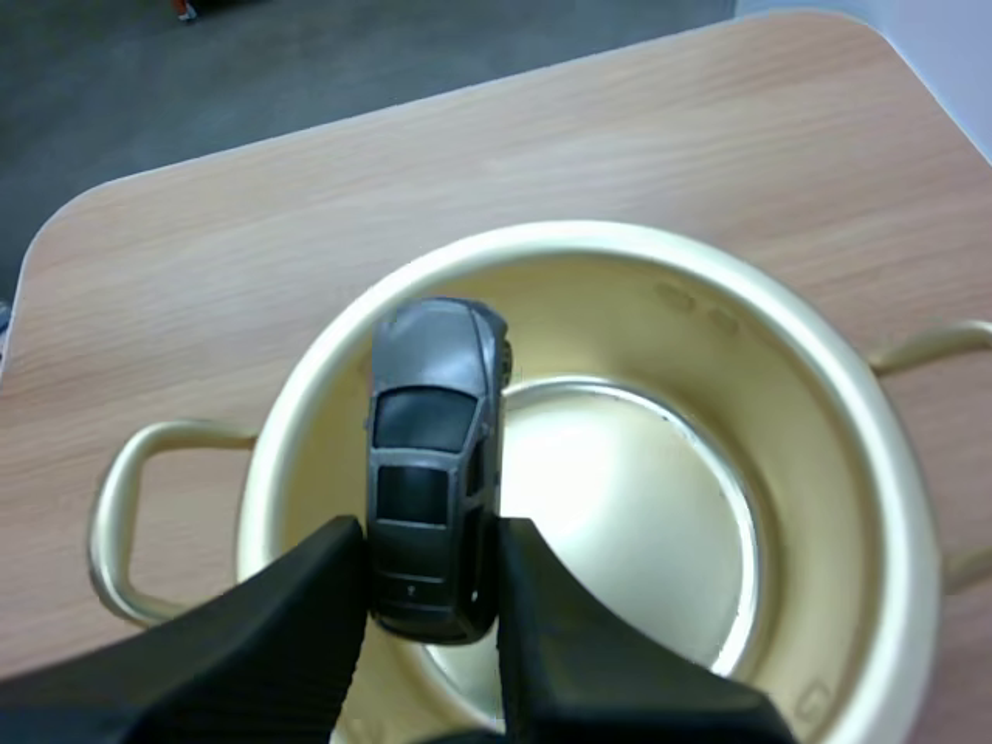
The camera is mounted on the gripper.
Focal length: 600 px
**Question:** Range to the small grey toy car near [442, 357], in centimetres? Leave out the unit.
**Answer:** 10.9

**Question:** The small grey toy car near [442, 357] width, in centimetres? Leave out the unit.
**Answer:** 2.4

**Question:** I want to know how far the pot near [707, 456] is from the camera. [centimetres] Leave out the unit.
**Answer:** 20.5

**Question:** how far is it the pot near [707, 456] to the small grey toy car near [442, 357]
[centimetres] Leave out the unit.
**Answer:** 12.9

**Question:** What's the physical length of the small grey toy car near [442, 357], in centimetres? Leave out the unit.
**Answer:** 6.5

